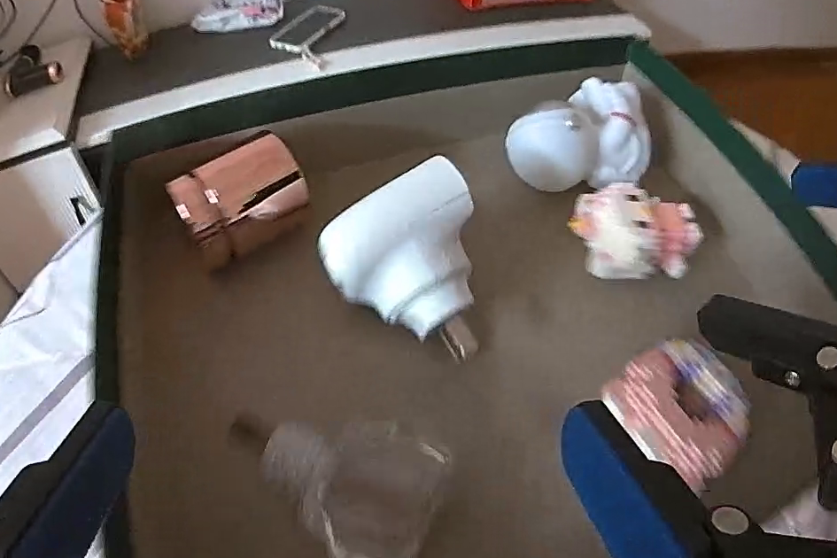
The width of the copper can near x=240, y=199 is 5.1 cm.
